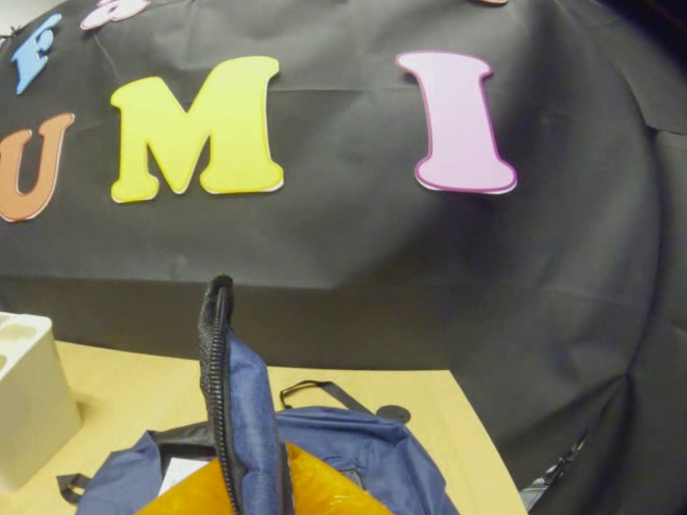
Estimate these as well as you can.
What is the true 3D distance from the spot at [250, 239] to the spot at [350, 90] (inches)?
Somewhere around 13.6 inches.

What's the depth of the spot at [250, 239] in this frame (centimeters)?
Roughly 53.7 centimeters from the viewpoint.

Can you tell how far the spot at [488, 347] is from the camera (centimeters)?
Estimated at 56.5 centimeters.

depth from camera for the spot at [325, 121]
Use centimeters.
Somewhere near 51.0 centimeters.

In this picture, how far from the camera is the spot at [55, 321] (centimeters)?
Roughly 54.9 centimeters from the viewpoint.

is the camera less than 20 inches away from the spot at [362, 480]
Yep.

